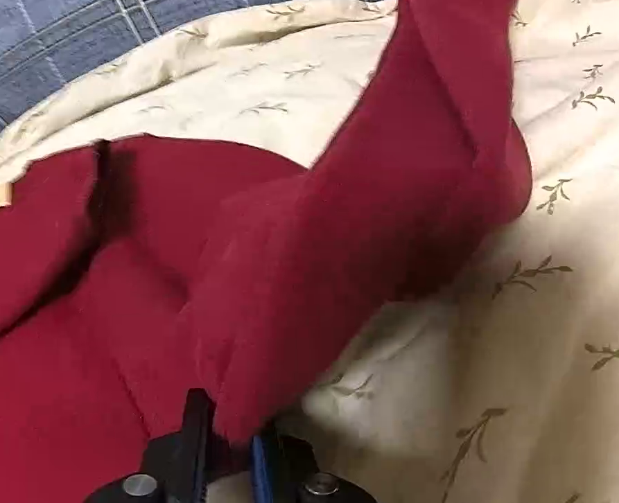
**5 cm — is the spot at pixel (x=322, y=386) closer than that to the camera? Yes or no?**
no

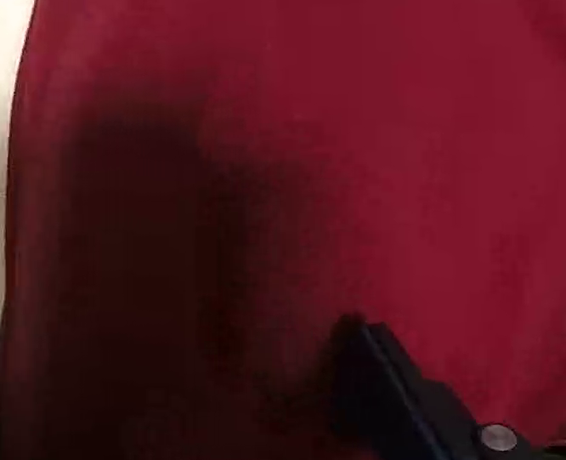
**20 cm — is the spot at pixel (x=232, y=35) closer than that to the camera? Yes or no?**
yes

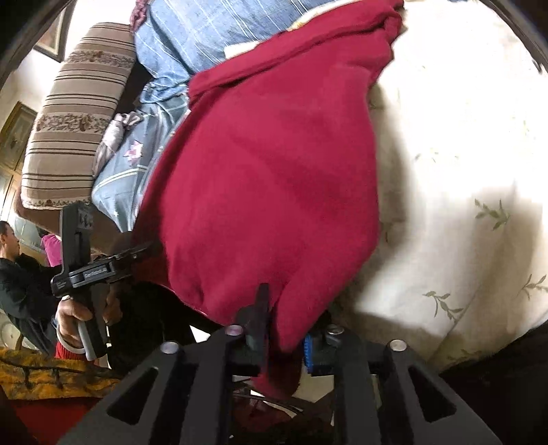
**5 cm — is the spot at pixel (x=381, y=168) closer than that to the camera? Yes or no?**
no

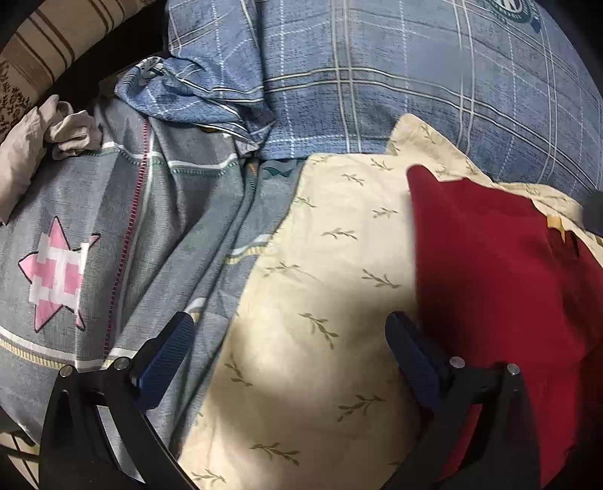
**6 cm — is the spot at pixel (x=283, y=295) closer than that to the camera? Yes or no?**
no

